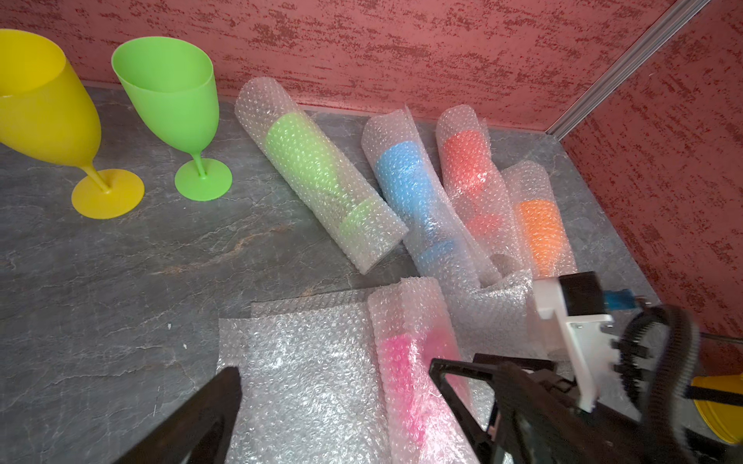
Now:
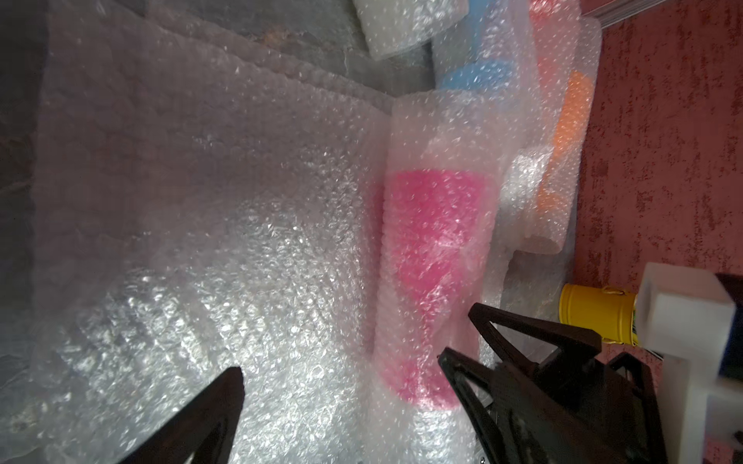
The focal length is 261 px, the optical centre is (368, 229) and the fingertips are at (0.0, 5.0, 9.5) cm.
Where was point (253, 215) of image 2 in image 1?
[306, 400]
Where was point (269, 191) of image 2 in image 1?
[314, 381]
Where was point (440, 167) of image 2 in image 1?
[402, 335]
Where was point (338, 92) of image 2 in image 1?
[344, 304]
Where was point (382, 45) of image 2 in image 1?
[363, 270]
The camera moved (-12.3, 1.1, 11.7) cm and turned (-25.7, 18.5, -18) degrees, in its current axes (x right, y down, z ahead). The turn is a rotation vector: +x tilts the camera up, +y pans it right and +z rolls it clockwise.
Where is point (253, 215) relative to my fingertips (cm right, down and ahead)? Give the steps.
Same point in image 1: (306, 400)
Lens distortion: small
With the camera's turn undone = (306, 400) rotated by (25.7, -18.5, 18) degrees = (190, 239)
Parallax in x = 190 - 253 = -63 px
Pixels from centre = 190 - 368 = -178 px
Depth = (focal length * move right - pixels from centre * move ahead) / parallax = (261 * (-12.3) - (-178) * 11.7) / (-63) = (-3210.3 - (-2082.6)) / (-63) = -1127.7 / (-63) = 17.9 cm
Right of the camera = (x - centre x) * depth / focal length = (253 - 368) * 17.9 / 261 = -7.9 cm
Down from the camera = (y - centre y) * depth / focal length = (215 - 229) * 17.9 / 261 = -1.0 cm
From the fingertips = (right, down, depth) - fingertips = (-7.9, -1.0, 17.9) - (0.0, 5.0, 9.5) = (-7.9, -6.0, 8.4) cm
Between the fingers? no
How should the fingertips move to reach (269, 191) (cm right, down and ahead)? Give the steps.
Same point in image 1: (314, 381)
Lens distortion: small
With the camera's turn undone = (314, 381) rotated by (25.7, -18.5, 18) degrees = (202, 225)
Parallax in x = 202 - 269 = -67 px
Pixels from centre = 202 - 368 = -166 px
Depth = (focal length * move right - pixels from centre * move ahead) / parallax = (261 * (-12.3) - (-166) * 11.7) / (-67) = (-3210.3 - (-1942.2)) / (-67) = -1268.1 / (-67) = 18.9 cm
Right of the camera ~ -7.2 cm
Down from the camera ~ -2.6 cm
From the fingertips = (right, down, depth) - fingertips = (-7.2, -2.6, 18.9) - (0.0, 5.0, 9.5) = (-7.2, -7.6, 9.4) cm
Between the fingers? no
